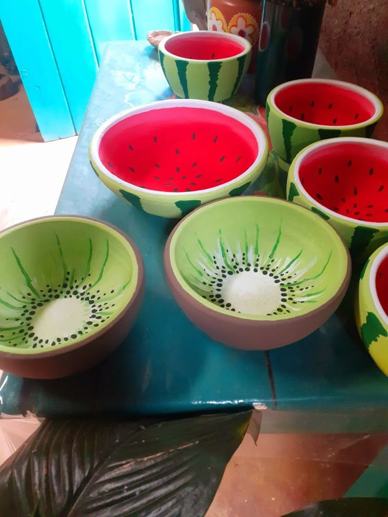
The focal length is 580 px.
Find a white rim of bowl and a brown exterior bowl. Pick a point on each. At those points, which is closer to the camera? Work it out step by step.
White rim of bowl: pixel (180, 103), depth ≈ 72.8 cm
Brown exterior bowl: pixel (243, 326), depth ≈ 48.6 cm
Comparison: 48.6 < 72.8
Answer: brown exterior bowl
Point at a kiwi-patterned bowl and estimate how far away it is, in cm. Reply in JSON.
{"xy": [256, 270], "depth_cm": 62.8}
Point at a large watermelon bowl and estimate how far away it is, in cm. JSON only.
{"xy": [177, 154], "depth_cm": 75.1}
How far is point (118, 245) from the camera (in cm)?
57.4
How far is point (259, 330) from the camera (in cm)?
48.7
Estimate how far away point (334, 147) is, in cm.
66.1
